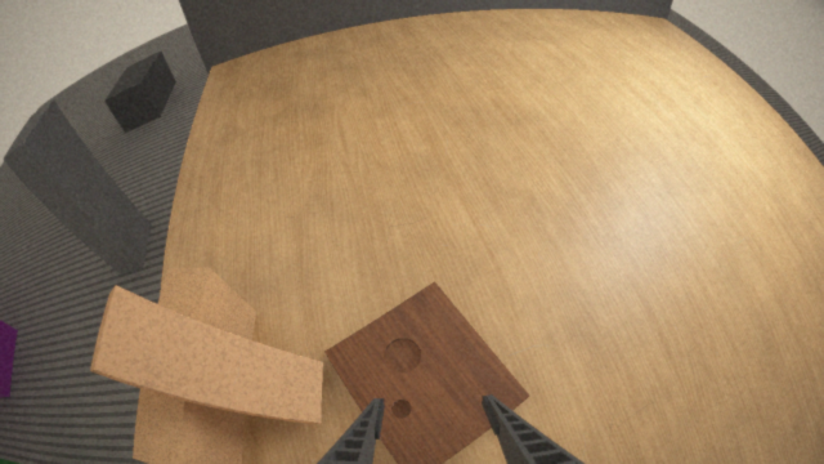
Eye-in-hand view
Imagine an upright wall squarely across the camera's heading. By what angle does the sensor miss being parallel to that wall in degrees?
56
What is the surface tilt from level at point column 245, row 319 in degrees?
90
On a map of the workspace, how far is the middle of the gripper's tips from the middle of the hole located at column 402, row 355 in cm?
4
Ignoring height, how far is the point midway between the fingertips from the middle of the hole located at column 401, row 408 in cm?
2
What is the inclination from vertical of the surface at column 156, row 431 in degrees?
90
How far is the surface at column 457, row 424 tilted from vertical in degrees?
90
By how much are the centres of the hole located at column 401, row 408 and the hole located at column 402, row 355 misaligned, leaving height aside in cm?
4
